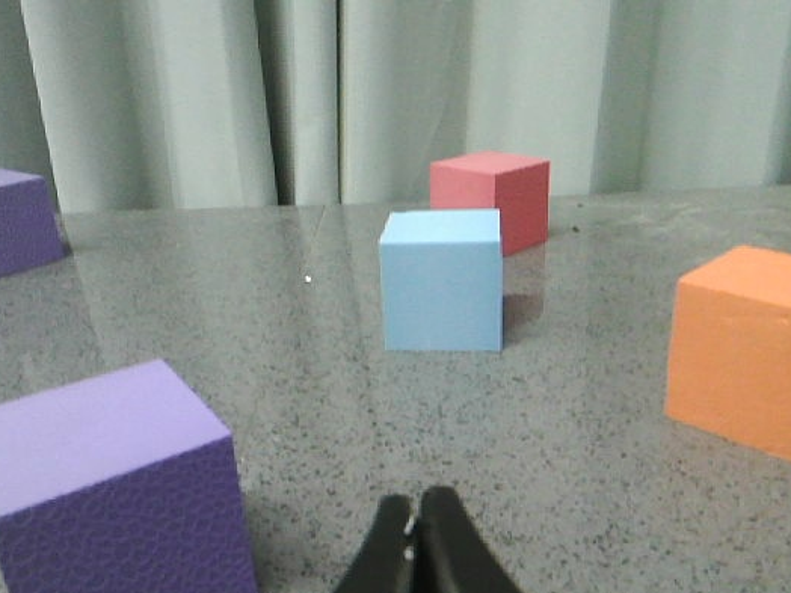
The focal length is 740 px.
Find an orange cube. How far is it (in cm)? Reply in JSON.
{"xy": [772, 346], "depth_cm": 27.6}
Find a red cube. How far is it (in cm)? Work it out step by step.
Position in the image: (491, 195)
Edges: (431, 200), (548, 205)
Size in the image = √((548 − 431)² + (205 − 200)²) = 117 px
Actual size ≈ 8.6 cm
Distance from the camera = focal length × actual size ÷ size in the image = 740 × 8.6 ÷ 117 = 54.4 cm
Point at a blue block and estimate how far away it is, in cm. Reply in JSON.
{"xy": [443, 279], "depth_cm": 37.4}
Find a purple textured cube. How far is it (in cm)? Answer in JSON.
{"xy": [109, 522], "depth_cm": 19.0}
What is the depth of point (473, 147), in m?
0.717
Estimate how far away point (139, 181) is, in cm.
70.5
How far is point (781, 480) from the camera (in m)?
0.276
